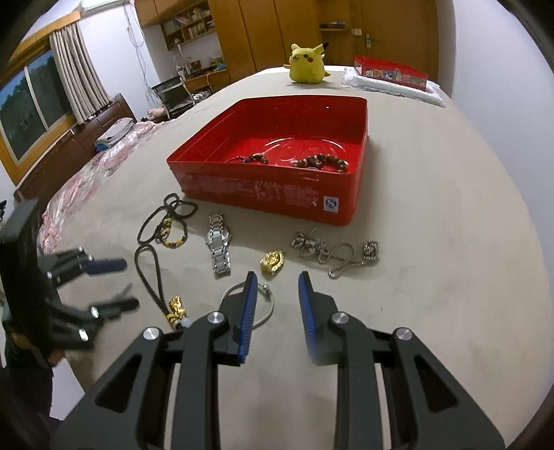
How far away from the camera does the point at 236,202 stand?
259mm

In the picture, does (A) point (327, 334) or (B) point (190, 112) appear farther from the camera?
(B) point (190, 112)

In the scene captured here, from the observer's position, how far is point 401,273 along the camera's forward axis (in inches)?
6.77

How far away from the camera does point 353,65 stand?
5.436ft

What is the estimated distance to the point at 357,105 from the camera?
11.61 inches

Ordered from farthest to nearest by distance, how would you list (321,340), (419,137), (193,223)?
1. (419,137)
2. (193,223)
3. (321,340)

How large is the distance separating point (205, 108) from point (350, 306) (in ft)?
2.331

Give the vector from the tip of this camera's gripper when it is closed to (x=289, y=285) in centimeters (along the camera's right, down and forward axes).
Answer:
(0.9, 1.6, 5.8)

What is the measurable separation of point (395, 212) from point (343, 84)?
0.589 meters

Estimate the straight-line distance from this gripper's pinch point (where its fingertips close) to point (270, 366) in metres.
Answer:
0.074

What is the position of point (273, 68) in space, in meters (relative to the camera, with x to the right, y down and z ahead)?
(-0.028, -0.925, 0.990)

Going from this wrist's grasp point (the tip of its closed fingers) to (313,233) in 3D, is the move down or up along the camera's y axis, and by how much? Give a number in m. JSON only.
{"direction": "up", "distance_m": 0.030}

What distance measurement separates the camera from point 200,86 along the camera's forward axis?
212.3 cm

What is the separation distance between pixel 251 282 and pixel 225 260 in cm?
10.7

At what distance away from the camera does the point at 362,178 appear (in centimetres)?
26.0

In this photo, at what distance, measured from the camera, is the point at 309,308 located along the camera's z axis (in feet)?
0.291

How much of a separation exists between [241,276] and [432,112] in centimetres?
61.2

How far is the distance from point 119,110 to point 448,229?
3.028 metres

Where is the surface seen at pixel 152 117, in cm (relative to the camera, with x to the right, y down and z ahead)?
(-162.4, -141.7, 212.7)

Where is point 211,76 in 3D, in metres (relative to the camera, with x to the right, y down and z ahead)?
(-0.816, -1.844, 2.026)

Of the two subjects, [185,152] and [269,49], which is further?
[269,49]

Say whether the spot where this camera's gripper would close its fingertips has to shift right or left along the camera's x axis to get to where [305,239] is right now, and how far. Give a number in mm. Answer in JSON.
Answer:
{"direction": "right", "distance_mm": 26}

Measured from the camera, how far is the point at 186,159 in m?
0.292

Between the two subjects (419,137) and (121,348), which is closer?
(121,348)

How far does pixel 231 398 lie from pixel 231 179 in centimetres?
21.6

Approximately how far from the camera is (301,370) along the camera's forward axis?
0.446 ft

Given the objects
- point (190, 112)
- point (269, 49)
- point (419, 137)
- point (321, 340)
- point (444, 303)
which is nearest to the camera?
point (321, 340)
